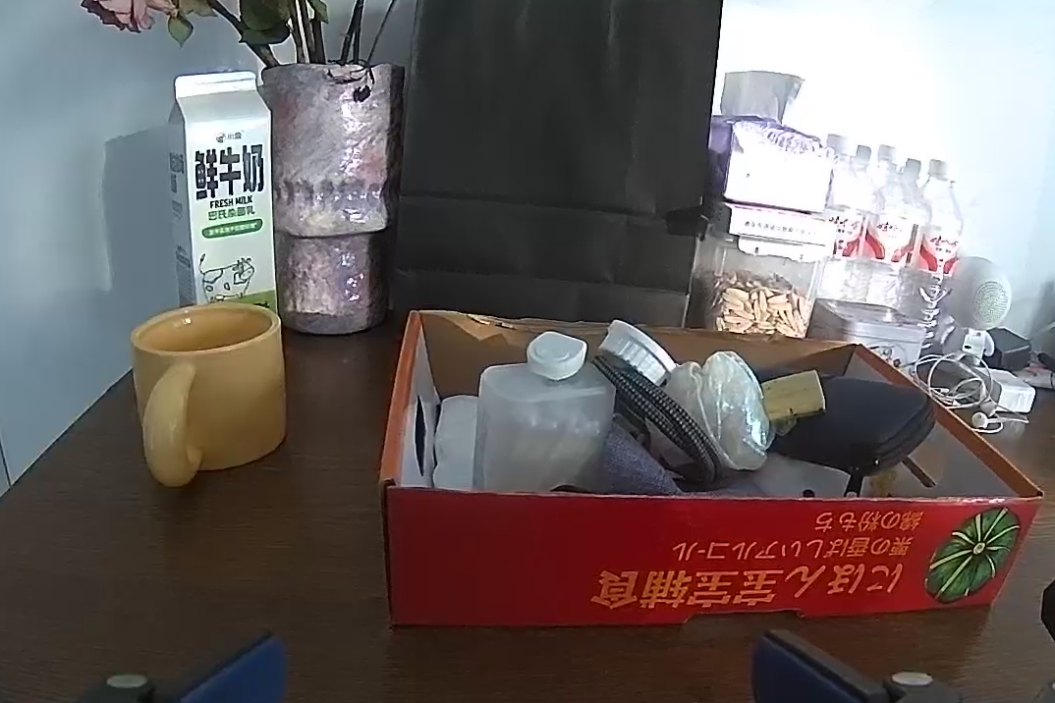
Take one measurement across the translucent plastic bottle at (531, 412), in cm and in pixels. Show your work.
True span ~ 6.6 cm
Edges: (477, 410), (612, 416)
Span in the image = sqrt((612 - 477)**2 + (416 - 410)**2) = 135 px
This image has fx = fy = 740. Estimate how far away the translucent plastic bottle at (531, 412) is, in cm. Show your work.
Depth = focal length * true span / span in the image = 740 * 6.6 / 135 = 36.2 cm
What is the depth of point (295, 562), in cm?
34.6
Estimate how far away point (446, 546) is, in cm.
28.8
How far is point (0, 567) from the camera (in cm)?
31.0
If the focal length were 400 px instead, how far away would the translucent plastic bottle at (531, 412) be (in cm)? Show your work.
Depth = focal length * true span / span in the image = 400 * 6.6 / 135 = 19.6 cm
